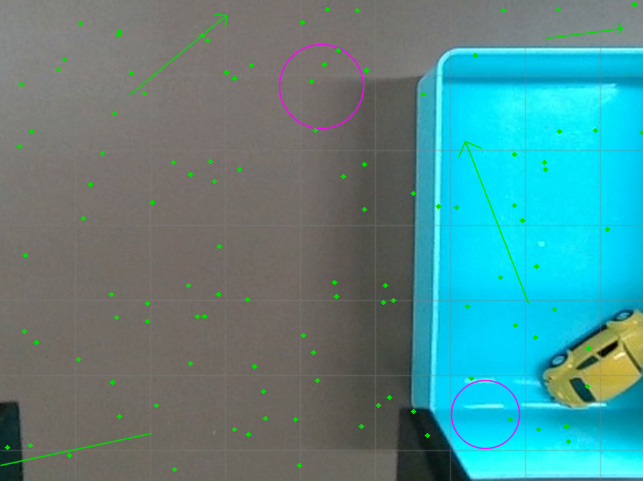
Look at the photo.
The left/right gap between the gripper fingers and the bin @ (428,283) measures 15 cm to the right.
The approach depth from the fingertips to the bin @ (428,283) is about 33 cm.
